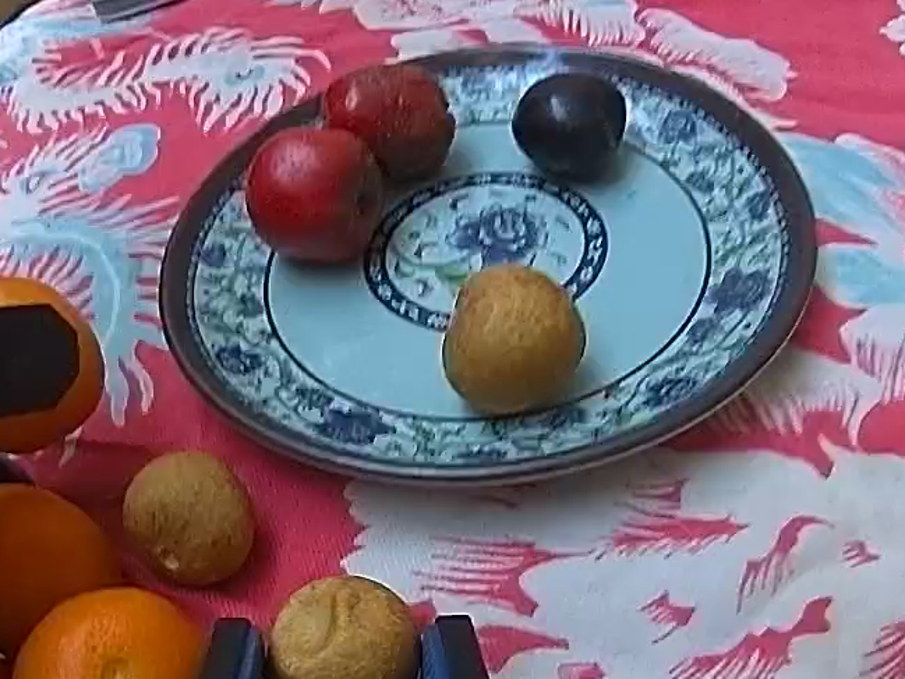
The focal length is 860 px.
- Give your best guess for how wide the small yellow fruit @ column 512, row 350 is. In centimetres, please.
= 2.4
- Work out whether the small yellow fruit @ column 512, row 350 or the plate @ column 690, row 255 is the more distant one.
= plate
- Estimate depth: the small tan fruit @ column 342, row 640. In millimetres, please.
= 116
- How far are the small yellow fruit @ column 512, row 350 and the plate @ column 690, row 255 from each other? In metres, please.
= 0.061
